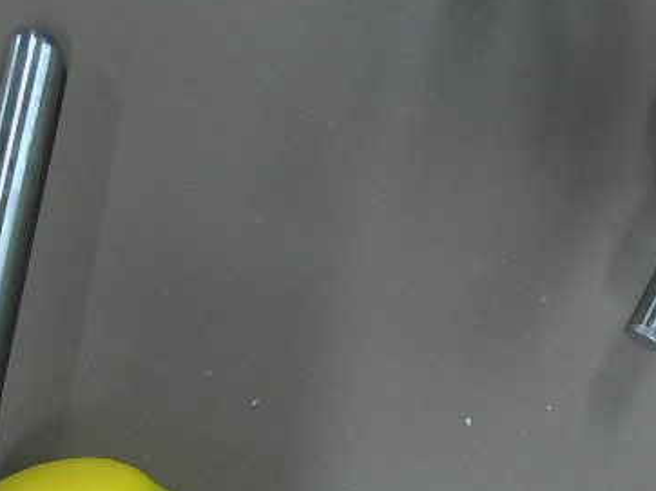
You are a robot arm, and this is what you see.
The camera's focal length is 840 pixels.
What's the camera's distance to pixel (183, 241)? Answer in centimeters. Roughly 39.0 centimeters
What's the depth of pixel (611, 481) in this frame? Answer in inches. Roughly 14.4 inches
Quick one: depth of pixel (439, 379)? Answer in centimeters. Roughly 37.5 centimeters
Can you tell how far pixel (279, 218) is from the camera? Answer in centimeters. Roughly 38.7 centimeters
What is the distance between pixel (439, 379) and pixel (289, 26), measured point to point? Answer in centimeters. Roughly 17.6 centimeters
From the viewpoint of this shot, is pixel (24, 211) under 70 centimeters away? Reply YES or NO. YES
